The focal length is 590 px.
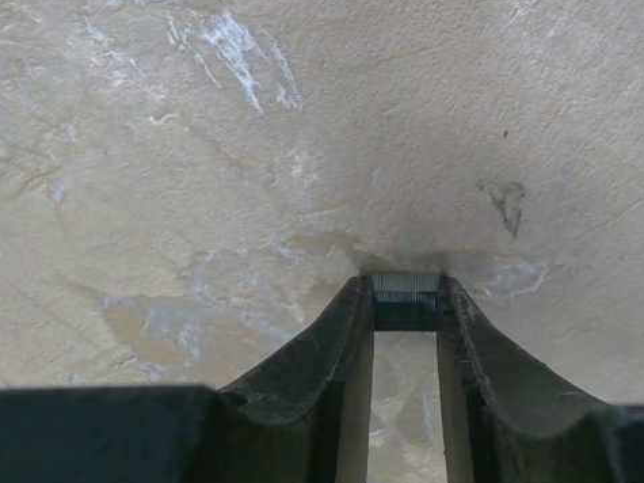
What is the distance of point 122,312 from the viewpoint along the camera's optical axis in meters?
0.166

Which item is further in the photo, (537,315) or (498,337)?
(537,315)

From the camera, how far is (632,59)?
4.56 inches

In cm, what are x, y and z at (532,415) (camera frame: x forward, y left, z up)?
(6.5, -2.4, -2.0)

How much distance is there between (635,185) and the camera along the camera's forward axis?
5.08 inches

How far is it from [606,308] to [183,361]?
0.380ft

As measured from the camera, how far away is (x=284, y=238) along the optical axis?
149 millimetres

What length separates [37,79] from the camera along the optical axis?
13.7 centimetres

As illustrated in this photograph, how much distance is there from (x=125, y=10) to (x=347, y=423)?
97 mm

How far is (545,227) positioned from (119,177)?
0.336 feet

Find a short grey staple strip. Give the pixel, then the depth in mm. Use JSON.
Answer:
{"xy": [406, 299], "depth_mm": 145}

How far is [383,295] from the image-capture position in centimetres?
14.5

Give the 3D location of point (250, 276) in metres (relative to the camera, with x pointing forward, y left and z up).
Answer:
(0.155, 0.018, -0.009)

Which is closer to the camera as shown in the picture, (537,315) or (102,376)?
(537,315)

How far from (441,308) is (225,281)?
0.195 feet

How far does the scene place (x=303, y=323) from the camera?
0.160 m

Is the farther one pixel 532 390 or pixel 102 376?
pixel 102 376

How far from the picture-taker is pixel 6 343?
176mm
